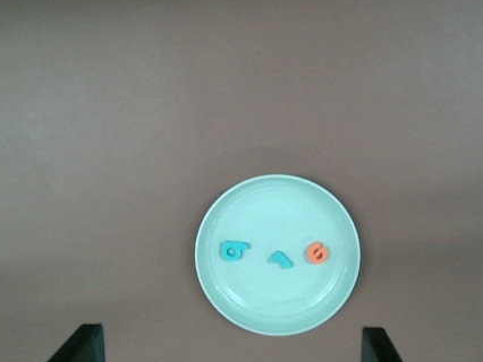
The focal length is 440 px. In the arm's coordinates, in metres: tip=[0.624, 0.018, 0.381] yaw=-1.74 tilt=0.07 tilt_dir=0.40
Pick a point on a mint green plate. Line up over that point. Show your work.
Mint green plate: at (277, 214)
Spot straight below the gripper: (266, 208)
Offset right in the image ≈ 0.012 m
Offset up in the image ≈ -0.007 m
Image right, in the arm's axes = (cos(yaw), sin(yaw)) = (cos(-1.74), sin(-1.74)) = (-0.168, -0.986)
Image up, in the arm's axes = (-sin(yaw), cos(yaw)) = (0.986, -0.168)
Move = offset right × image right + offset up × image up = 0.012 × (-0.168, -0.986) + (-0.007) × (0.986, -0.168) = (-0.009, -0.011) m
Target = tip + move = (0.624, 0.018) + (-0.009, -0.011) = (0.615, 0.007) m
Distance to move = √((-0.009)² + (-0.011)²) = 0.014 m
Lined up already (within 0.02 m)? 0.014 < 0.02, so yes
